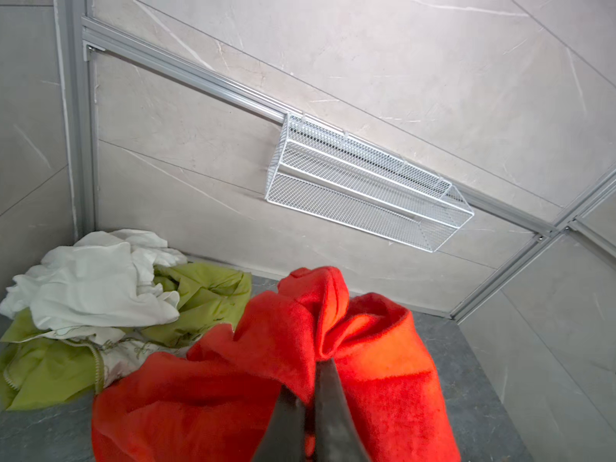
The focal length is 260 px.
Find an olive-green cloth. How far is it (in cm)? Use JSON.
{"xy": [46, 371], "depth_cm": 32.6}
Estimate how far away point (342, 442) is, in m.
0.060
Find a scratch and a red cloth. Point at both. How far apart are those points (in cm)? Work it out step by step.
Scratch: at (17, 129), depth: about 36.9 cm
Red cloth: at (367, 334), depth: about 10.0 cm
Offset across the image: about 47.1 cm
Depth offset = 36.9 - 10.0 = 26.9 cm
Straight-line distance = sqrt(offset across the image^2 + depth offset^2) = sqrt(47.1^2 + 26.9^2) = 54.2 cm
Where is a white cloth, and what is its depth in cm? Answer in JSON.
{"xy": [89, 286], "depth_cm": 38.8}
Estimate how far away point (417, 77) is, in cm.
50.4
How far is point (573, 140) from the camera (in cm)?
62.4
